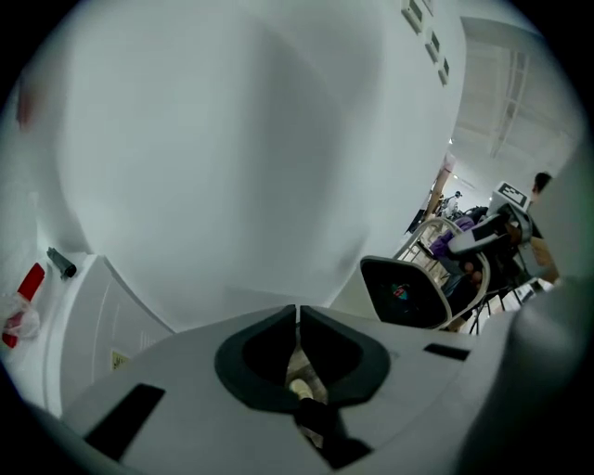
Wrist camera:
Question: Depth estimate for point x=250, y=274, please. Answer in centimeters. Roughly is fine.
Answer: ~32 cm.

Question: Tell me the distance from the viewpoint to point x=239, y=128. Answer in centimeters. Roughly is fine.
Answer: ~14 cm.

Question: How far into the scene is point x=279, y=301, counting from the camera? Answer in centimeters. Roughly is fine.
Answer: ~48 cm.

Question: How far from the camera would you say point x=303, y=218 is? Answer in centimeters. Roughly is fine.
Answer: ~29 cm.

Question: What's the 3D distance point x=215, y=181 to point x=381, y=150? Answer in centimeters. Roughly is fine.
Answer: ~35 cm.

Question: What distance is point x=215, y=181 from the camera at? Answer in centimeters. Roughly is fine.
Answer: ~17 cm.

